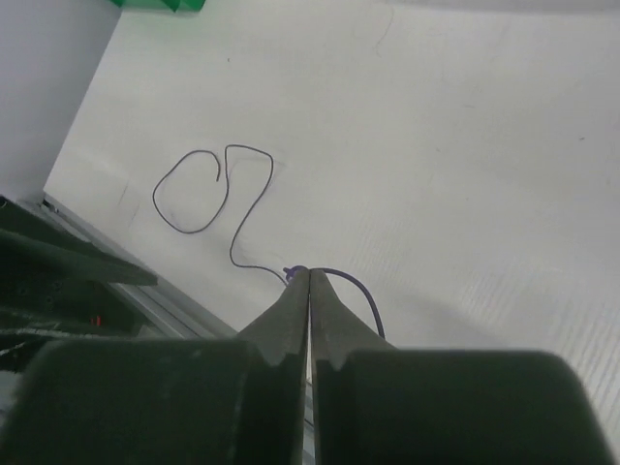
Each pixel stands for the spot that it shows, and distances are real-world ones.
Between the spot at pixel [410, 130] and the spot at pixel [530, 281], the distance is 15.6 cm.
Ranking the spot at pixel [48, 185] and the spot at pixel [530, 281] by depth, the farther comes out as the spot at pixel [48, 185].
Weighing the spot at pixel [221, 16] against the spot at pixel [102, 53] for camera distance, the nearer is the spot at pixel [221, 16].
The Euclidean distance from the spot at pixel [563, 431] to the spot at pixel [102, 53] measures 79.0 cm.
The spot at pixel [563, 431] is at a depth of 2.9 cm.
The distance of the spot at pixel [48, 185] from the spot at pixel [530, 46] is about 68.5 cm.
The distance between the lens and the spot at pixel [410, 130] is 32.9 cm.
